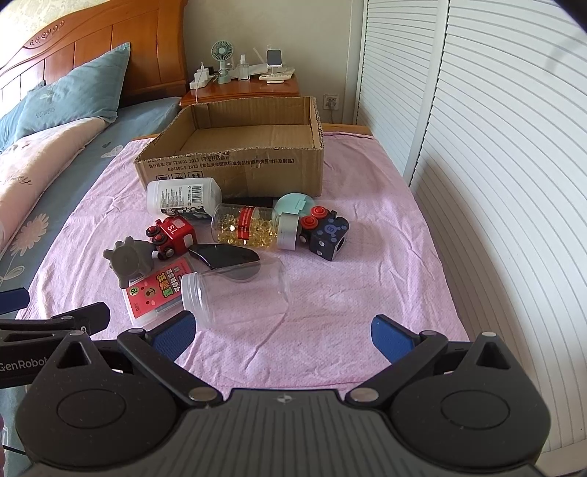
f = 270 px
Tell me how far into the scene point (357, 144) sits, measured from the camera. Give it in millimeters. ~469 millimeters
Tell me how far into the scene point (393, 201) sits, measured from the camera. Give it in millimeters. ~349 millimeters
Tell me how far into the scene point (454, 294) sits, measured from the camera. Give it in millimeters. ~515 millimeters
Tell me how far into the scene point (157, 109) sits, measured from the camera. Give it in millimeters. ~905 millimeters
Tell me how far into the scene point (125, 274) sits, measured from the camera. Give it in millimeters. ~232 millimeters
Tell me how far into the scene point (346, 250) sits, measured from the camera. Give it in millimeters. ~303 millimeters
